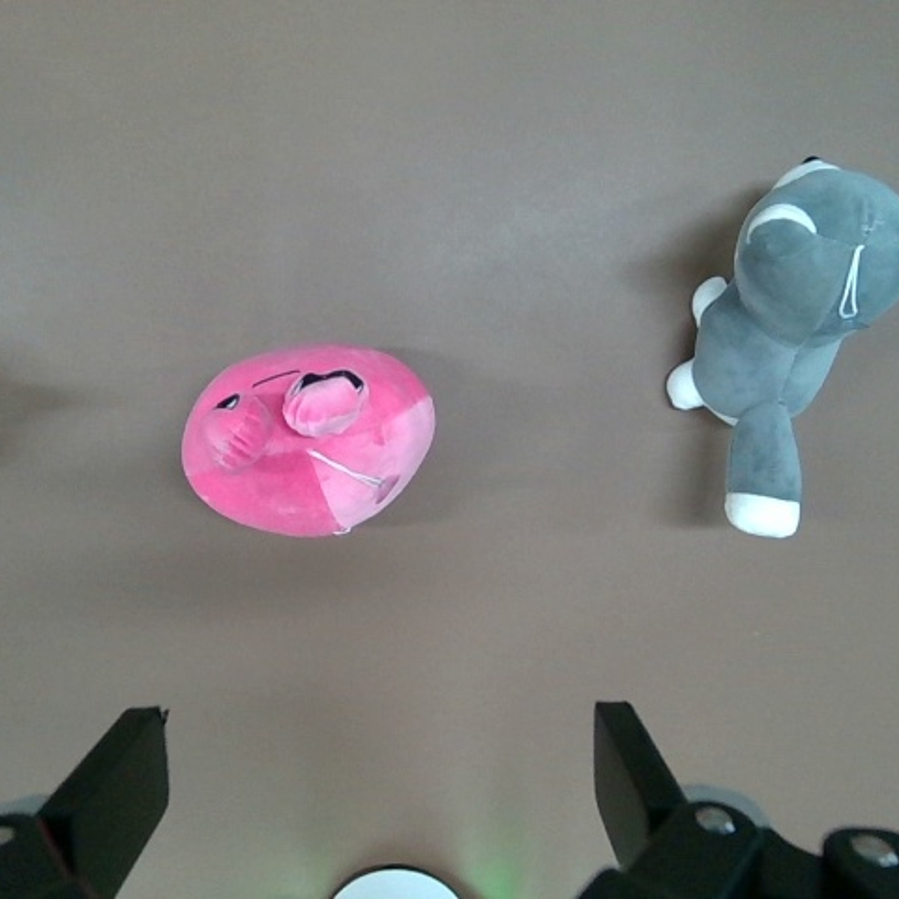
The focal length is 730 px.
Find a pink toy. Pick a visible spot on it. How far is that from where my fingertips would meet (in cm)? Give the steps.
Where the fingertips would meet: pixel (381, 716), depth ≈ 16.4 cm
Pink toy: pixel (306, 439), depth ≈ 47.6 cm
Forward = object depth - fingertip depth = 47.6 - 16.4 = 31.2 cm
Right of the fingertips ≈ -7.0 cm
Down from the fingertips ≈ -6.8 cm
Straight-line distance = √(forward² + right² + down²) = √(31.2² + (-7.0)² + (-6.8)²) = 32.7 cm
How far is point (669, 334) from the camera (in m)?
0.616
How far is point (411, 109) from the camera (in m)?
0.584
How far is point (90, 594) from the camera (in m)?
0.653
